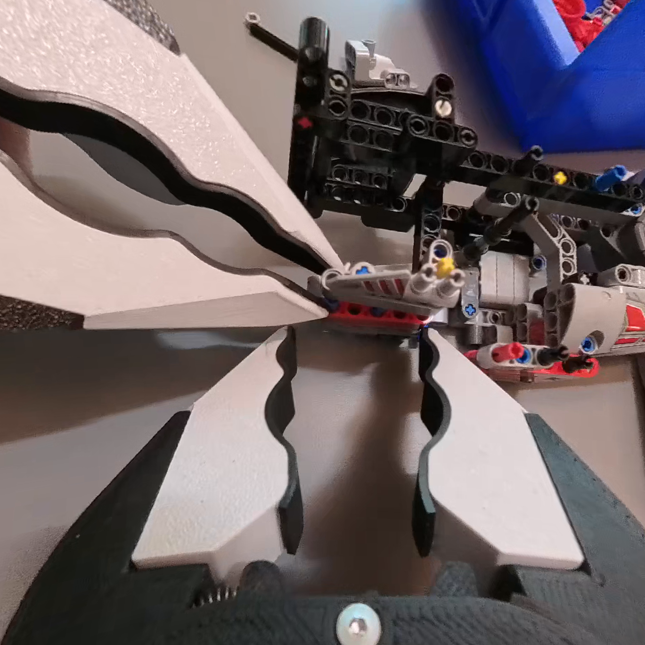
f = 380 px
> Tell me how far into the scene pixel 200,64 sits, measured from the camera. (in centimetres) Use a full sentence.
From the viewpoint of this photo, pixel 200,64 is 21.4 centimetres away.
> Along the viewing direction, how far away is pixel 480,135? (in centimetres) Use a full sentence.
The depth of pixel 480,135 is 22.0 centimetres.
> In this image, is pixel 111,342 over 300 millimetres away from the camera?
No.
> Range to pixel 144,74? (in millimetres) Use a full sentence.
Pixel 144,74 has a depth from the camera of 91 millimetres.
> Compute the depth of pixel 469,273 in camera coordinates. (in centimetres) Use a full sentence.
In camera coordinates, pixel 469,273 has a depth of 14.8 centimetres.
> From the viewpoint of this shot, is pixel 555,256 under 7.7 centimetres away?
No.
